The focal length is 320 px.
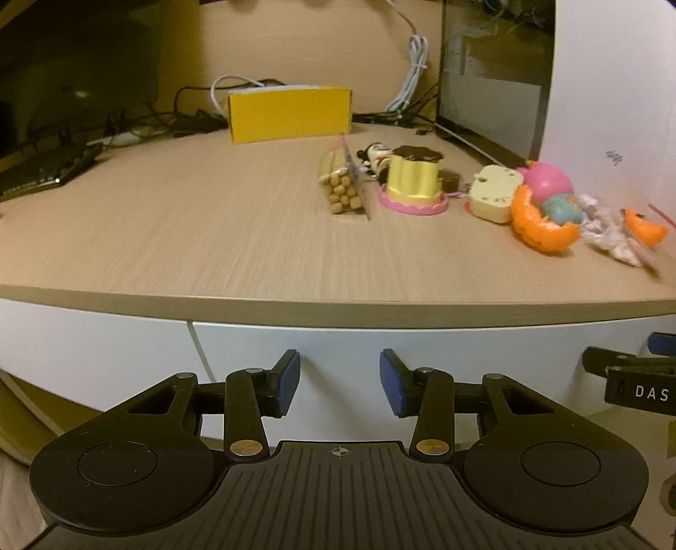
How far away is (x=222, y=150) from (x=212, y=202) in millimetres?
198

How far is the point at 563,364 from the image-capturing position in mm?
171

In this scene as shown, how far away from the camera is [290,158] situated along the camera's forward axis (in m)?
0.350

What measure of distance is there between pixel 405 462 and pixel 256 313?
0.374 feet

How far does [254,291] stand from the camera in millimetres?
155

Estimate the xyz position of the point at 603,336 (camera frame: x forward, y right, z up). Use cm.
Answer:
(16.0, 18.5, -4.7)

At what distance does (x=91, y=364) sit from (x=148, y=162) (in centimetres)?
31.2

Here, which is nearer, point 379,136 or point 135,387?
point 135,387

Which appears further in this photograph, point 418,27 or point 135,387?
point 418,27

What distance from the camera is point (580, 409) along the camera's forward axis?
7.67 inches

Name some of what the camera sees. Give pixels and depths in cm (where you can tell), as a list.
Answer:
- monitor (494, 76): 30.0 cm
- yellow box (289, 114): 43.1 cm
- gold cake-shaped toy (413, 182): 22.3 cm
- cream toy (494, 195): 21.7 cm
- keyboard (46, 174)

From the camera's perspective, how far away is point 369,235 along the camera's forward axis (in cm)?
20.1

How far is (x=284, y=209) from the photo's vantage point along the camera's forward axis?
231 millimetres

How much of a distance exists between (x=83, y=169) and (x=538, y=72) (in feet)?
2.129

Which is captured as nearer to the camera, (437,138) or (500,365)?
(500,365)

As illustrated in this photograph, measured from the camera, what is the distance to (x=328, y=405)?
18.5 centimetres

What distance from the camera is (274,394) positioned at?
0.295ft

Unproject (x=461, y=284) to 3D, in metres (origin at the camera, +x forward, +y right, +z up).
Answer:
(0.163, 0.067, -0.008)
